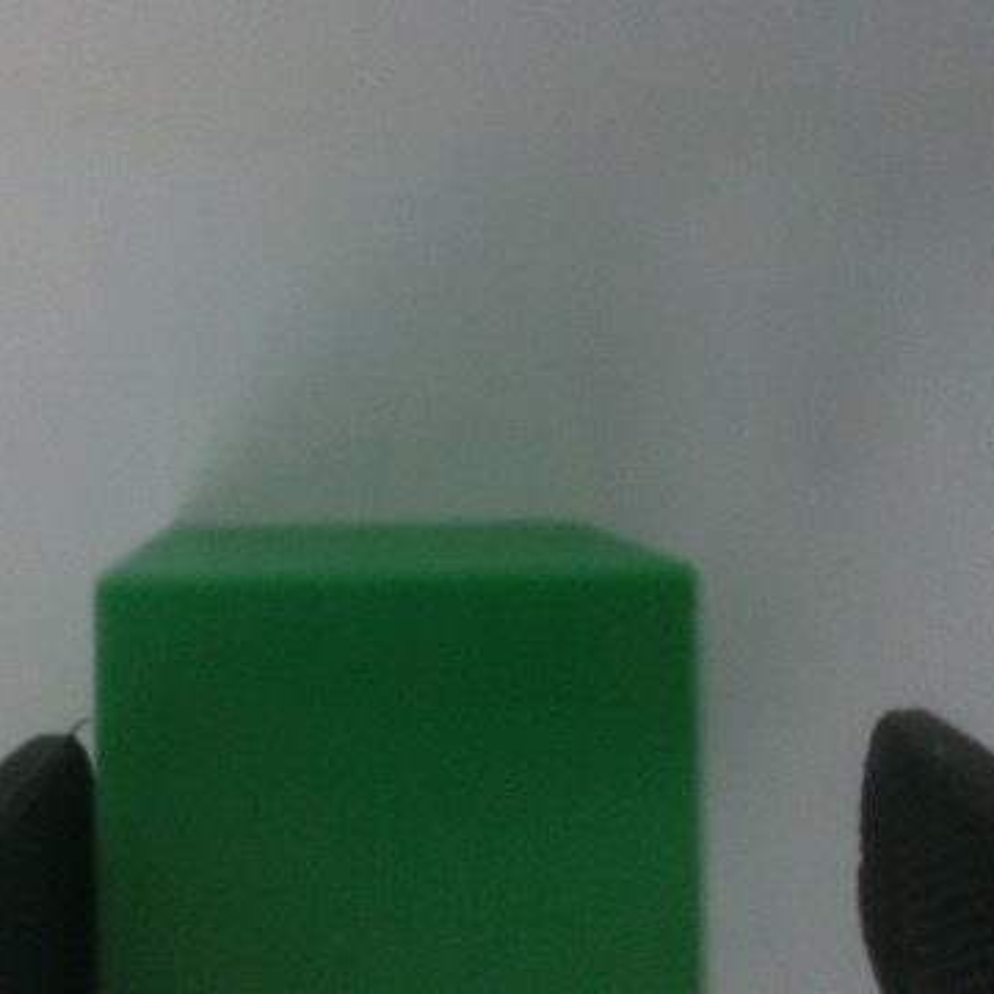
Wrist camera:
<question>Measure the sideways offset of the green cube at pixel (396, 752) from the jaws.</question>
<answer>My estimate is 8 millimeters to the left.</answer>
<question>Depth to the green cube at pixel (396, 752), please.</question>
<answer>I'd estimate 110 millimeters.</answer>
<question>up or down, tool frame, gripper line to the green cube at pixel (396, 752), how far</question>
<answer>Just 11 millimeters up.</answer>
